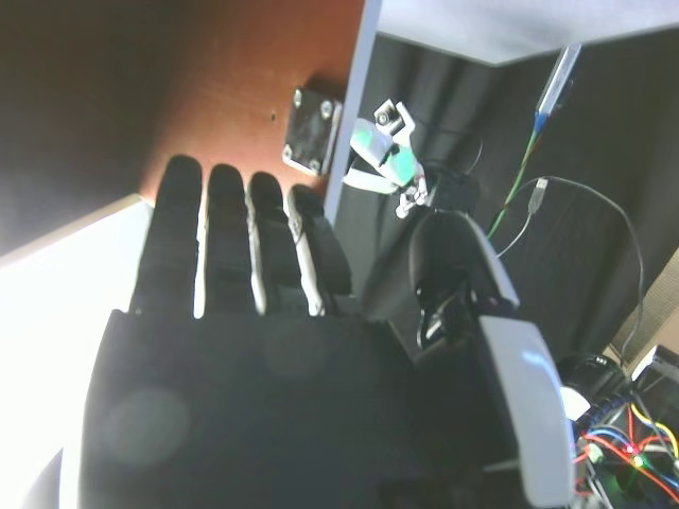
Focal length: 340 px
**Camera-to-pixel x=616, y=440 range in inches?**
~11.6 inches.

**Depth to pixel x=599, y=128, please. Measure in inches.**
~33.5 inches.

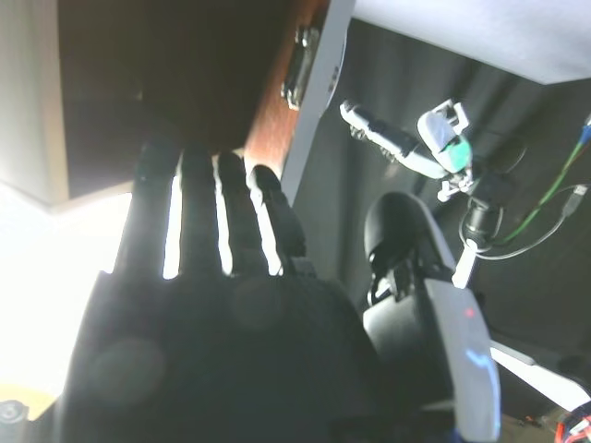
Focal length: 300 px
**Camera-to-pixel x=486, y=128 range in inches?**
~32.4 inches.

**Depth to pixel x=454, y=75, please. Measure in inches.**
~31.0 inches.

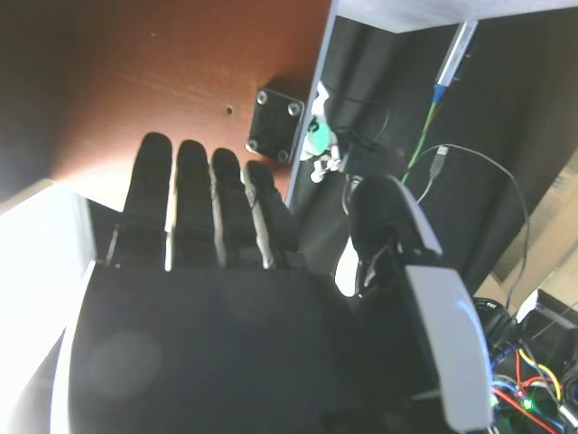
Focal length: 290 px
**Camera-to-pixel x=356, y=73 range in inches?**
~31.7 inches.

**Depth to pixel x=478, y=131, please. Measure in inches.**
~35.6 inches.

